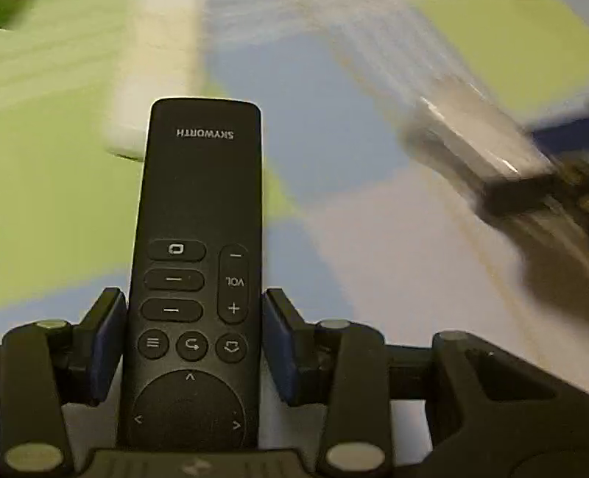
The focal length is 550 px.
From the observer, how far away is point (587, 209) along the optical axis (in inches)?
6.79

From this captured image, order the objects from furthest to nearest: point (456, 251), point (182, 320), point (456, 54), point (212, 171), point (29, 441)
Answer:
1. point (456, 54)
2. point (456, 251)
3. point (212, 171)
4. point (182, 320)
5. point (29, 441)

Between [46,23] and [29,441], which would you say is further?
[46,23]

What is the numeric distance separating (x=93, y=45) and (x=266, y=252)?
13.3cm

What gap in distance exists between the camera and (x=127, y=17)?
255 millimetres

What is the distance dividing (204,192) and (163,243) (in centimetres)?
2.1

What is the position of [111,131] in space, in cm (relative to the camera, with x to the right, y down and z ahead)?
(-7.4, -4.3, 21.0)

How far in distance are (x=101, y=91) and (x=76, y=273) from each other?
90 mm

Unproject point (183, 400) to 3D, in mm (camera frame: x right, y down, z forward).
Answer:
(-27, 42, 136)

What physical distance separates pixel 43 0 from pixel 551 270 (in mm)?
292

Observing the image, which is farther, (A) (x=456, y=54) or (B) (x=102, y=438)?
(A) (x=456, y=54)

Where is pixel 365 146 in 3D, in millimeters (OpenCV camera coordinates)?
(33, -42, 250)

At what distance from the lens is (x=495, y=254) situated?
24.0 cm

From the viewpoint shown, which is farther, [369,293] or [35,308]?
[369,293]

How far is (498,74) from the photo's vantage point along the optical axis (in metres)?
0.296

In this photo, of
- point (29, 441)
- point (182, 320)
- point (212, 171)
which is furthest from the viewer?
point (212, 171)

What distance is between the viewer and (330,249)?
0.730ft

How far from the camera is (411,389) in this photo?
0.101 m

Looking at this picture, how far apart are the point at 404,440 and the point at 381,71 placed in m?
0.180

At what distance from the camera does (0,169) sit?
0.667ft

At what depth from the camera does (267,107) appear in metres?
0.247

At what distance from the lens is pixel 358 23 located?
28.8 centimetres

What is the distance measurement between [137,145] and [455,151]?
0.454 ft
